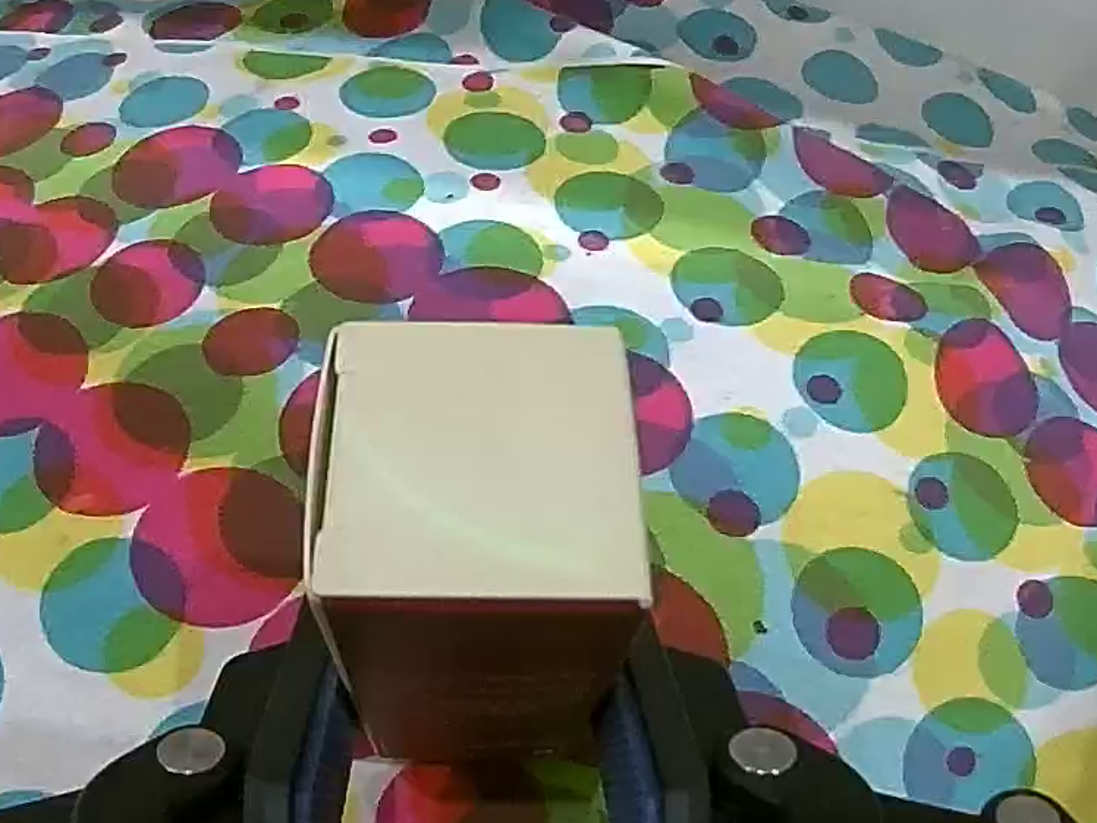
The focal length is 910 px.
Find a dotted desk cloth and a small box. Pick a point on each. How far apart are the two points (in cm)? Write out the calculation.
Dotted desk cloth: pixel (30, 163), depth: about 20.6 cm
Small box: pixel (477, 568), depth: about 7.1 cm
Difference across the image: about 12.9 cm
Depth difference = 20.6 - 7.1 = 13.5 cm
Straight-line distance = sqrt(difference across the image^2 + depth difference^2) = sqrt(12.9^2 + 13.5^2) = 18.7 cm
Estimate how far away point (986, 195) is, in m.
0.213
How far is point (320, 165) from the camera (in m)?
0.207
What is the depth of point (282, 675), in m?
0.089
